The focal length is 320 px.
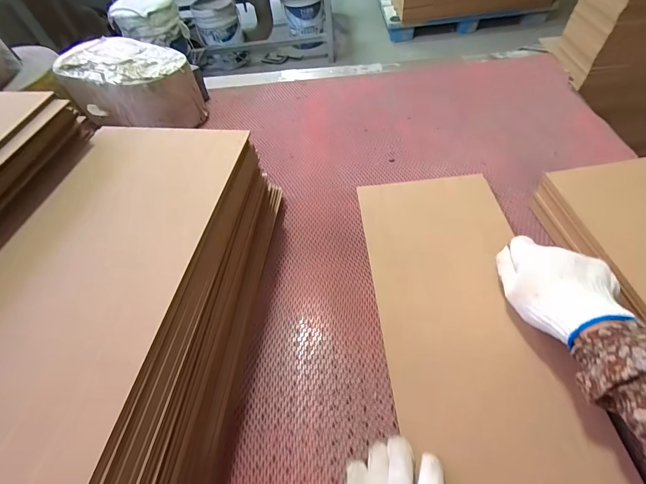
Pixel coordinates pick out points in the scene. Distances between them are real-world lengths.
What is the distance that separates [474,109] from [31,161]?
27.44 inches

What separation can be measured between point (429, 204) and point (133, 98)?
0.563m

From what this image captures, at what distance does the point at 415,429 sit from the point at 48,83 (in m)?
0.852

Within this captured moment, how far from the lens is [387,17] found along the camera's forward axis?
82.39 inches

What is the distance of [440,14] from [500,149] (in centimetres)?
196.3

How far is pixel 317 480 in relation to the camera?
1.030 feet

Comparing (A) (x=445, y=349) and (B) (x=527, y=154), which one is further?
(B) (x=527, y=154)

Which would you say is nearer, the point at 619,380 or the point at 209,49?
the point at 619,380

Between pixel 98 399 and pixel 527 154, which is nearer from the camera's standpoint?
pixel 98 399

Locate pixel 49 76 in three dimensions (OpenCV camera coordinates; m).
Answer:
(-0.532, -0.323, 0.618)

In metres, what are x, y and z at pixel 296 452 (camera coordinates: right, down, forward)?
(-0.028, 0.219, 0.329)

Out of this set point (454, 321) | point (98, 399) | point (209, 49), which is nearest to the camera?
point (98, 399)

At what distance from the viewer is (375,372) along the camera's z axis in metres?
0.364

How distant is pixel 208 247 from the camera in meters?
0.300

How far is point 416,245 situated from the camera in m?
0.449

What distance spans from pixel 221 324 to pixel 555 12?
8.597 feet

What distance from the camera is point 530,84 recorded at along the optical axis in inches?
25.65

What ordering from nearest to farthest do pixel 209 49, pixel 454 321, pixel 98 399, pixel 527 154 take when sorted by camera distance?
1. pixel 98 399
2. pixel 454 321
3. pixel 527 154
4. pixel 209 49

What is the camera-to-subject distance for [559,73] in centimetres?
64.4

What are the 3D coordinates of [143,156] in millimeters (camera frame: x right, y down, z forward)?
(-199, -94, 350)

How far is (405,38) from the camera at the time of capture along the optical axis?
206.8 centimetres

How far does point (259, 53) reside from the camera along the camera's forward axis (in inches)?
83.41

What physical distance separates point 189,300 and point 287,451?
0.635 feet
